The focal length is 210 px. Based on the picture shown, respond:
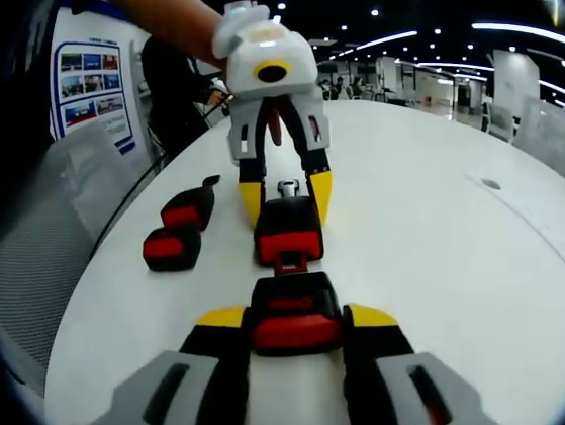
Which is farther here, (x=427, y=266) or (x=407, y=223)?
(x=407, y=223)

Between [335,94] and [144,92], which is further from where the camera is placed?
[335,94]

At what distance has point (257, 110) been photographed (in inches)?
7.07

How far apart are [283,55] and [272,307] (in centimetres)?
16.6

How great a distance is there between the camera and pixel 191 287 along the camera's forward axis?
0.509 ft

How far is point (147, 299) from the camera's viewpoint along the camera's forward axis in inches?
5.74

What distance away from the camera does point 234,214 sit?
241mm

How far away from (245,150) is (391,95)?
610.7 cm

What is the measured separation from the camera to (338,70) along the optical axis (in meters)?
5.24

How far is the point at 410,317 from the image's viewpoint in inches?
4.24

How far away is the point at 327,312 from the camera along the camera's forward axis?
100 mm

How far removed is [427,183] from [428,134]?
37.0 centimetres

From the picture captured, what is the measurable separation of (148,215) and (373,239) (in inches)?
11.71

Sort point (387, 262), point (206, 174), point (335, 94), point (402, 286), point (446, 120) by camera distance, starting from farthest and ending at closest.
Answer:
point (335, 94)
point (446, 120)
point (206, 174)
point (387, 262)
point (402, 286)

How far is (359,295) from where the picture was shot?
0.430ft

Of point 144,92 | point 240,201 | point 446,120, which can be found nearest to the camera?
point 240,201

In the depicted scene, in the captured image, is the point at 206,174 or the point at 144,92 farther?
the point at 144,92

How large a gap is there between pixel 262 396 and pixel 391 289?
109 millimetres

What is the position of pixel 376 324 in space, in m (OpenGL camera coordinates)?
(0.041, -0.050, -0.079)

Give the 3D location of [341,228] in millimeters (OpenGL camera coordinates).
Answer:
(55, -15, -195)

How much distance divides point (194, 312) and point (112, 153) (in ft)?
1.27

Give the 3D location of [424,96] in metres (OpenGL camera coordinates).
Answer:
(3.843, 3.214, -4.299)

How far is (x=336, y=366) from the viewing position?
0.09 m
